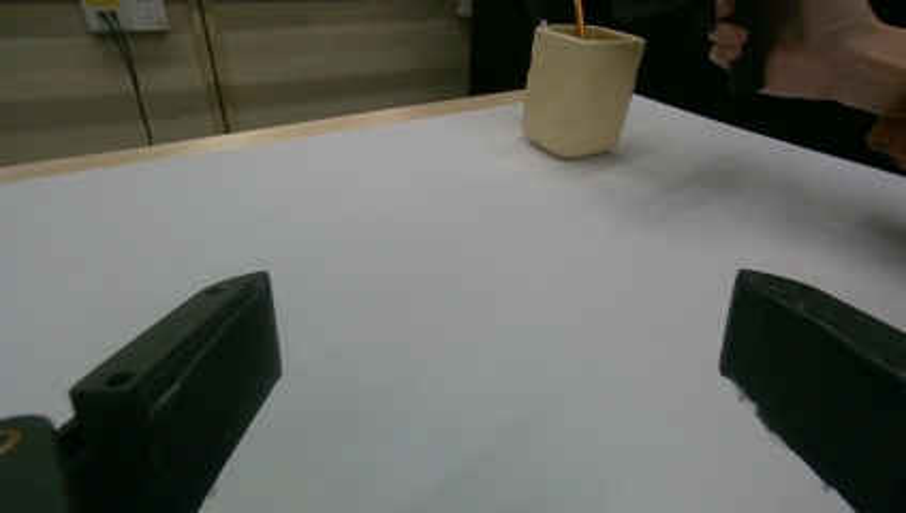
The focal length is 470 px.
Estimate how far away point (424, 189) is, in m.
0.387
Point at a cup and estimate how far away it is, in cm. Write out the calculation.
Pixel: (578, 90)
Endpoints: (528, 82), (629, 100)
Span in pixels = √((629 − 528)² + (100 − 82)²) = 103 px
True span ≈ 9.8 cm
Distance from the camera = focal length × true span ÷ span in pixels = 470 × 9.8 ÷ 103 = 44.7 cm
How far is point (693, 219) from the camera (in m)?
0.378
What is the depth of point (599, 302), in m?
0.281
